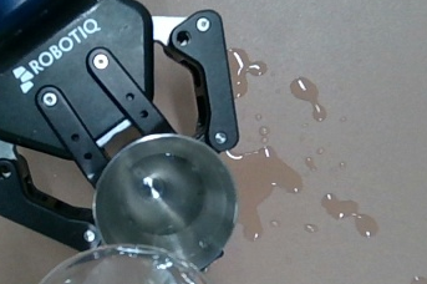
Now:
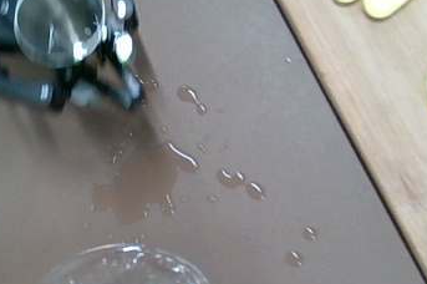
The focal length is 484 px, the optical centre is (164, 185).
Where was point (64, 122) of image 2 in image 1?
hidden
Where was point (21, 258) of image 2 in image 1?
[46, 266]
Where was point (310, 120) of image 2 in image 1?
out of view
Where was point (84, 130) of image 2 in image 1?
hidden
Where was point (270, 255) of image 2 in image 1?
out of view
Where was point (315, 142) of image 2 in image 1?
out of view
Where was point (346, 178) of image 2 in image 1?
out of view
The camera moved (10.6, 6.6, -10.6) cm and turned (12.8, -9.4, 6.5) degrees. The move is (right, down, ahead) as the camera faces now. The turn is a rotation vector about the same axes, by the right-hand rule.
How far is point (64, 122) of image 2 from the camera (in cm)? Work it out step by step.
In image 1: hidden, so can't triangulate
Depth by eye ~ 40.2 cm
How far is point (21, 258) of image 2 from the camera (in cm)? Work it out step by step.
In image 1: (46, 266)
Lens distortion: small
With the camera's turn undone = (46, 266) rotated by (-12.8, 9.4, -6.5) degrees = (139, 389)
Parallax in y = 389 - 258 = 131 px
Pixels from centre = 389 - 185 = 204 px
Depth = (focal length * move down - pixels from centre * move ahead) / parallax = (484 * 6.6 - 204 * (-10.6)) / 131 = (3194.4 - (-2162.4)) / 131 = 5356.8 / 131 = 40.9 cm
